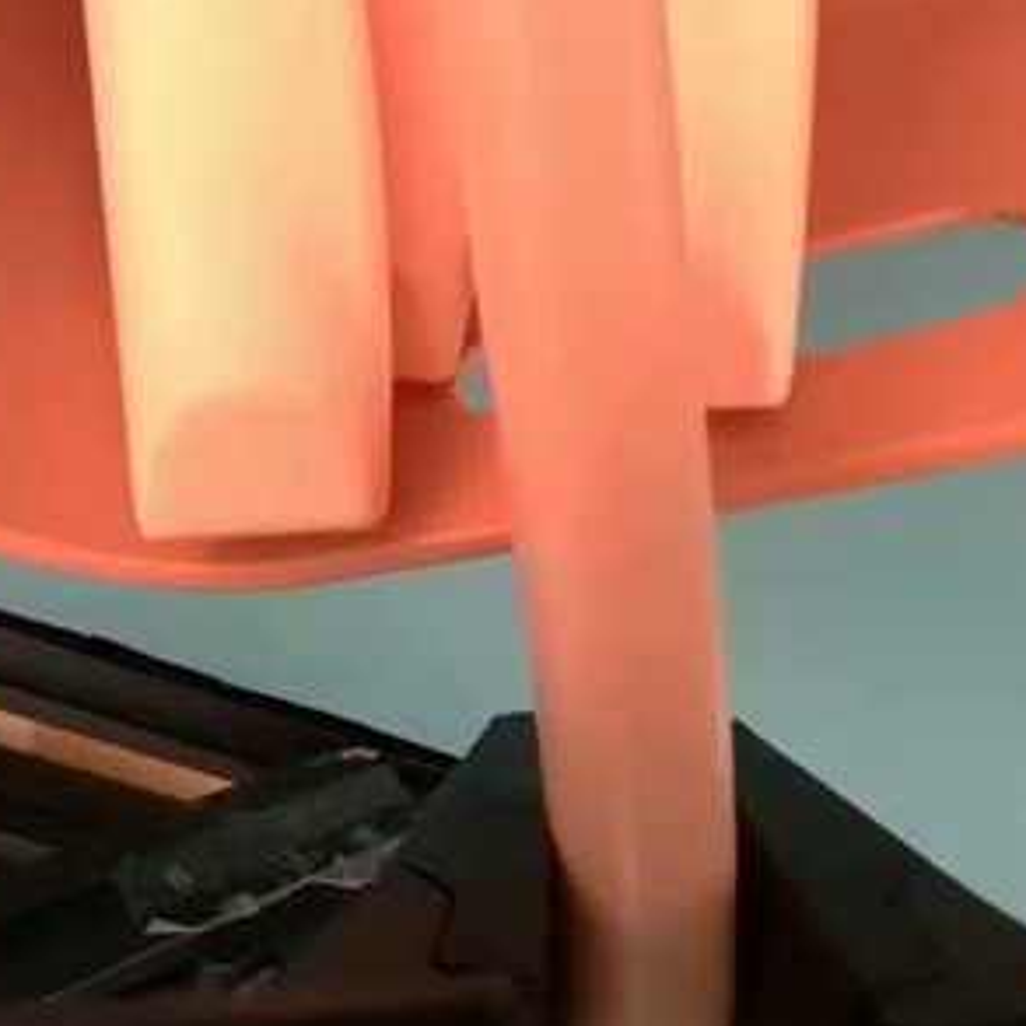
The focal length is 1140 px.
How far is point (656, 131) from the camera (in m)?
0.07
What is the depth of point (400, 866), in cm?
7.7
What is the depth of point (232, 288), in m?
0.08
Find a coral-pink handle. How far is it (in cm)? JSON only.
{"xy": [569, 89], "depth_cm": 6.2}
